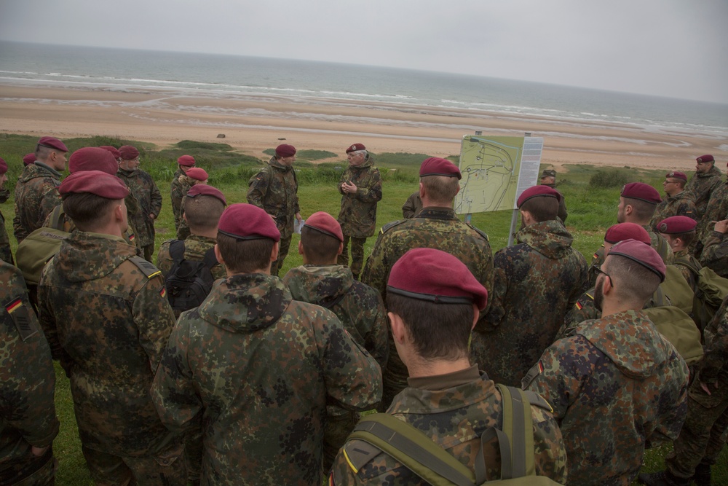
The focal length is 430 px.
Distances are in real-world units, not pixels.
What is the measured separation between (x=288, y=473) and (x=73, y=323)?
164 centimetres

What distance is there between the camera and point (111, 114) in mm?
37781

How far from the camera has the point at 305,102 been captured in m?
61.9

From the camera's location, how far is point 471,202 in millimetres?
6734

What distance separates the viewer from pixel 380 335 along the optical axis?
3219mm

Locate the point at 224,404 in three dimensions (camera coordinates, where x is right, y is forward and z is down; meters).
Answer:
(-0.73, 2.27, 0.84)

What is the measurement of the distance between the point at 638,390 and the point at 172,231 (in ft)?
32.0

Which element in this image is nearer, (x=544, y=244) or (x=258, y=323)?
(x=258, y=323)

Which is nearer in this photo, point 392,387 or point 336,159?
point 392,387

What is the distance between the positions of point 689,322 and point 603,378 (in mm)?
1188

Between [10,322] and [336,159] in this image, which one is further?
[336,159]

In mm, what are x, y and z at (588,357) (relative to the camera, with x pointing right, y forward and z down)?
(1174, 2260, 598)

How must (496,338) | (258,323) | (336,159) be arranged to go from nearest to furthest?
(258,323) → (496,338) → (336,159)

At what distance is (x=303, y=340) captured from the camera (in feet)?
7.33

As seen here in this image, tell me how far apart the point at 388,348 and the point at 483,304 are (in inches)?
68.2

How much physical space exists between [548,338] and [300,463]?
2518mm

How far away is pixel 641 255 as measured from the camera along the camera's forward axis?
2.34 m

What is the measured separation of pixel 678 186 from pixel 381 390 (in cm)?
824

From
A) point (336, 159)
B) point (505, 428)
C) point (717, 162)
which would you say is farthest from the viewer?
point (717, 162)

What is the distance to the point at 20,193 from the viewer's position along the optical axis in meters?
5.37

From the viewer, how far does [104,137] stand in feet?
80.3

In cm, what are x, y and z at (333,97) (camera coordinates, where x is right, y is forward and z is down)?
(-533, 7631, -2571)

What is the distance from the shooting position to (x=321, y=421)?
2.52 m
